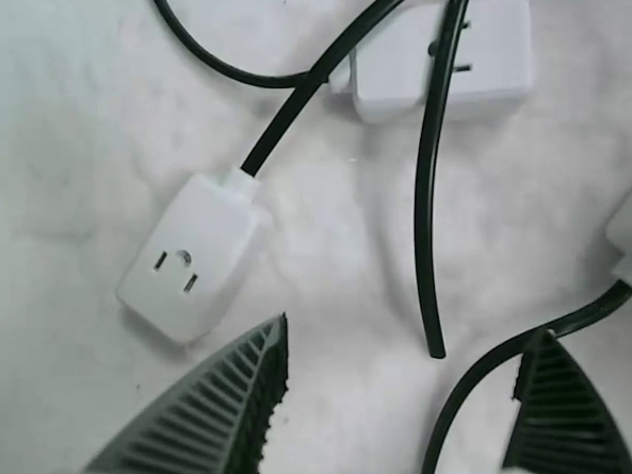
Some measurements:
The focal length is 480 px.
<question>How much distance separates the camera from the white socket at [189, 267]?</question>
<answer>It's roughly 5.1 inches from the lens.</answer>
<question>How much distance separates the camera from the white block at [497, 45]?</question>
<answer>It's roughly 4.5 inches from the lens.</answer>
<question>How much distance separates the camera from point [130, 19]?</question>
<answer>It's roughly 5.7 inches from the lens.</answer>
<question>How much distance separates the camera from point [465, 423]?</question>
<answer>It's roughly 5.5 inches from the lens.</answer>
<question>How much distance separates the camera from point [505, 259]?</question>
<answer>It's roughly 5.3 inches from the lens.</answer>
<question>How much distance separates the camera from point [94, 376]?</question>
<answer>It's roughly 6.1 inches from the lens.</answer>
